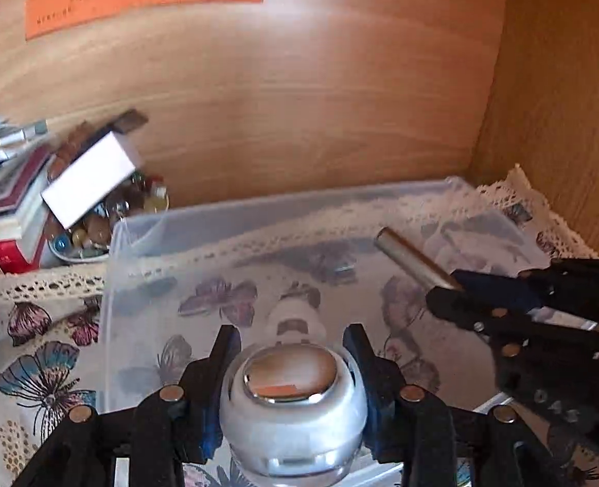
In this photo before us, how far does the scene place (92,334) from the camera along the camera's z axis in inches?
6.87

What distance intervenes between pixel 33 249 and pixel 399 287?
0.912ft

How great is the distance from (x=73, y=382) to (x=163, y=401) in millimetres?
132

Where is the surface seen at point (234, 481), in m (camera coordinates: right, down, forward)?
(-0.032, 0.117, 0.121)

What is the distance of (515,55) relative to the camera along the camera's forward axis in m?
0.28

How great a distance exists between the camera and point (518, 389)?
81 mm

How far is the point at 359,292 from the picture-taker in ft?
0.75

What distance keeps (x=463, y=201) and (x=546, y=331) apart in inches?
10.43

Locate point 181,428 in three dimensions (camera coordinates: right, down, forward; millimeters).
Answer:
(-31, 48, 69)

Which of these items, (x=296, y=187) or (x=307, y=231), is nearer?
(x=307, y=231)

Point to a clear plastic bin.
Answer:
[123,240]

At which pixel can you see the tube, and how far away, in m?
(411,258), 0.174 m

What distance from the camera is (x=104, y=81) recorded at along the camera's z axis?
0.20 m

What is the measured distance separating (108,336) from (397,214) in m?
0.27

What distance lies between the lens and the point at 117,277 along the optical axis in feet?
0.44

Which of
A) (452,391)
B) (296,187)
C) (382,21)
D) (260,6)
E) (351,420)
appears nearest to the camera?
(351,420)

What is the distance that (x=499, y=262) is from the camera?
264 mm

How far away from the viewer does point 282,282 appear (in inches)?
9.17

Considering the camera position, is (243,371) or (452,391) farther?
(452,391)
